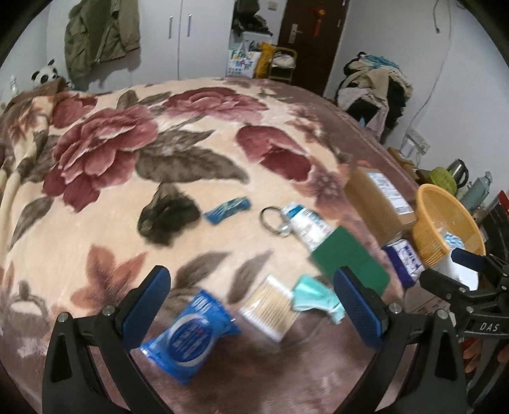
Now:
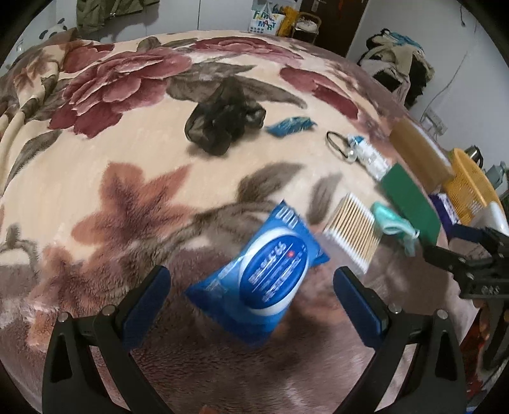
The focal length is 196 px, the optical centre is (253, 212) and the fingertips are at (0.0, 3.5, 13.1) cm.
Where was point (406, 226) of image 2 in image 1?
[319, 303]
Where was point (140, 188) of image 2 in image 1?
[113, 271]
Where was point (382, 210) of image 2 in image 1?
[303, 286]
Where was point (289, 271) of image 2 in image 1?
[199, 342]
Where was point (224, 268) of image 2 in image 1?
[161, 334]
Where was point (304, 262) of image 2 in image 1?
[209, 337]
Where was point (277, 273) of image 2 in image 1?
[191, 342]
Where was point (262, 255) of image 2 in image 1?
[180, 330]
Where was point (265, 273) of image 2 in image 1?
[183, 341]
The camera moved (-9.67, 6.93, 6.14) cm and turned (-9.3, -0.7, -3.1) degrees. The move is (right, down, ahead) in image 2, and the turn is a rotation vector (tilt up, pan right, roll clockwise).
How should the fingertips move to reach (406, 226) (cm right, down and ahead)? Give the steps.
Match in image 1: (319, 303)
Lens distortion: too large to triangulate
Depth by eye: about 18.2 cm
Right of the camera: about 18.2 cm
Down from the camera: about 1.7 cm
Offset = (right, down, depth) - fingertips = (18.2, 1.7, 18.2) - (0.0, 3.5, 13.1) = (18.2, -1.8, 5.1) cm
If I closed now, would that point be between the fingertips? no
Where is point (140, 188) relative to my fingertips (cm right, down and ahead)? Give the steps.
Match in image 1: (113, 271)
Lens distortion: too large to triangulate
Depth by eye: about 19.9 cm
Right of the camera: about -13.2 cm
Down from the camera: about -2.8 cm
Offset = (right, down, depth) - fingertips = (-13.2, -2.8, 19.9) - (0.0, 3.5, 13.1) = (-13.2, -6.3, 6.8) cm
If I closed now, would that point be between the fingertips? no
